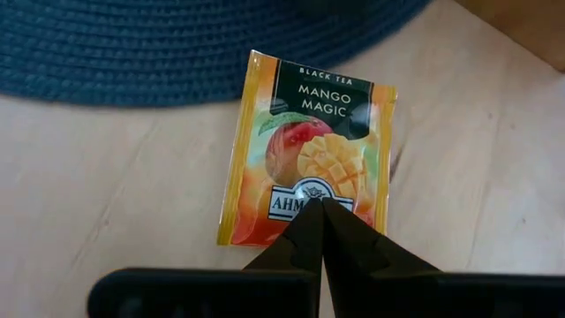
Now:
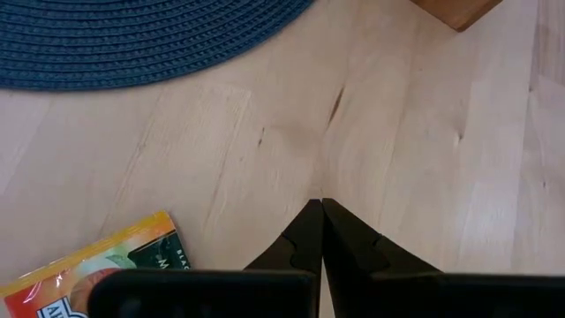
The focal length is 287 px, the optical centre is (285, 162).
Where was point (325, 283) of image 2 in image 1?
on the gripper
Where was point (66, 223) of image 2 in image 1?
out of view
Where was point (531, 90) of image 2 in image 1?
out of view
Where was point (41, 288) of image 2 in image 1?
out of view
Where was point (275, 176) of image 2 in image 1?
hidden
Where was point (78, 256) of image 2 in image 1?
out of view
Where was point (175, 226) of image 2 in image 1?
out of view
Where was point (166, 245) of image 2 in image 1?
out of view
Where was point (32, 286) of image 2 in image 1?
out of view
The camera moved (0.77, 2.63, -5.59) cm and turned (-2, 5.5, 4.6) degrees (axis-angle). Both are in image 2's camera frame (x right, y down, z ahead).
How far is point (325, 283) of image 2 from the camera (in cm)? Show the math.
Match in image 1: it moves with the camera, so can't triangulate
Depth by eye ≈ 15.9 cm
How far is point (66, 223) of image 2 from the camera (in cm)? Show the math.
Match in image 1: out of view, so can't triangulate
Depth by eye ≈ 14.0 cm
